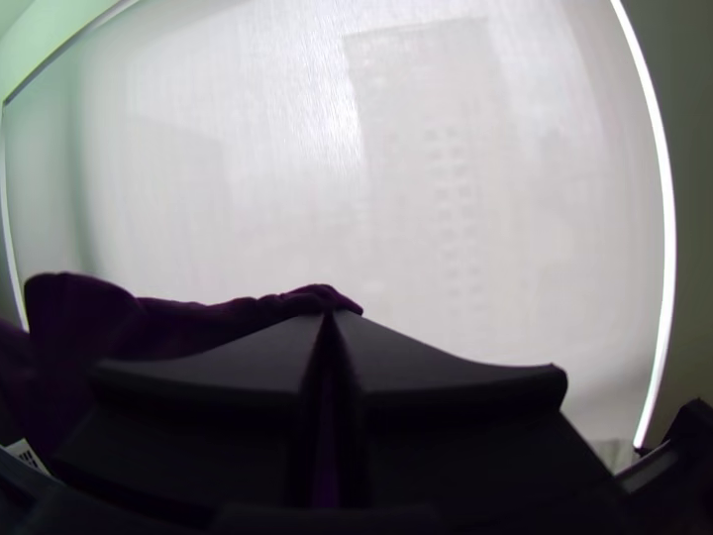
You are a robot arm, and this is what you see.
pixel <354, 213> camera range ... 58.9cm.
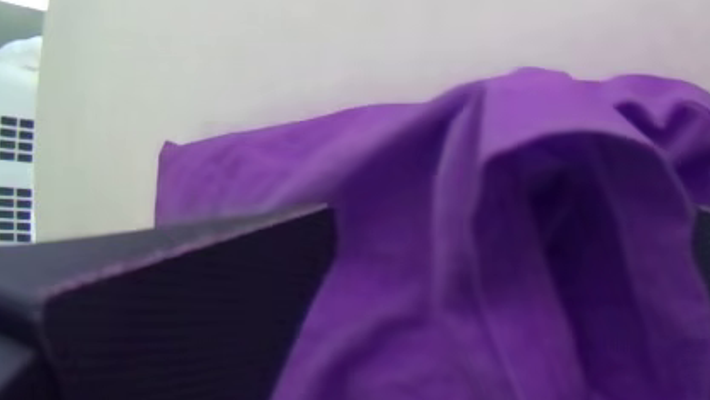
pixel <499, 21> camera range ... 23.0cm.
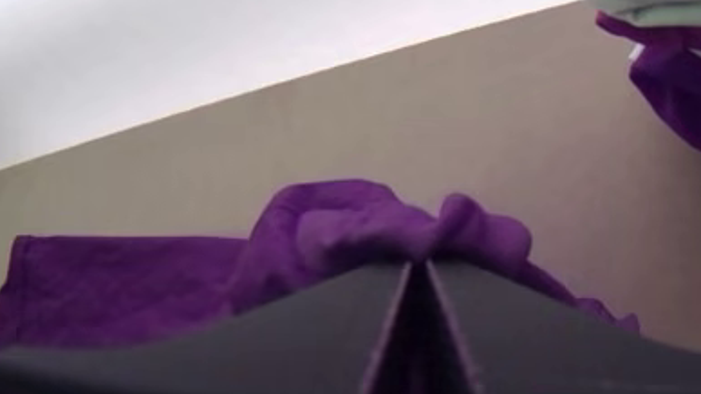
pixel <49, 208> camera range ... 59.2cm.
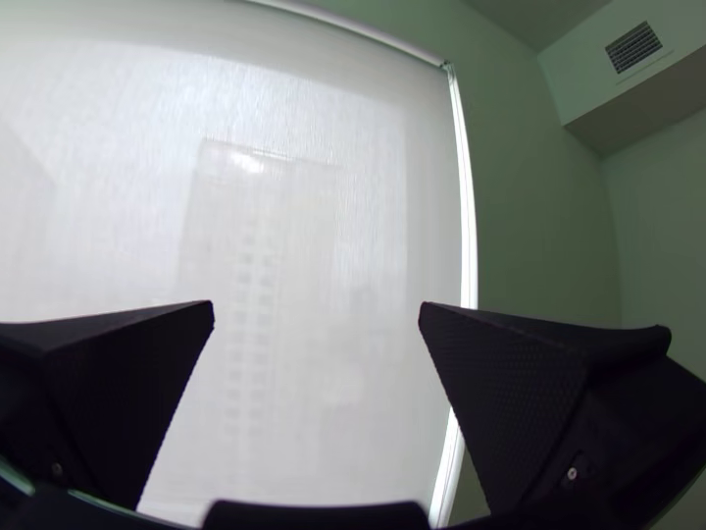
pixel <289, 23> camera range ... 55.3cm.
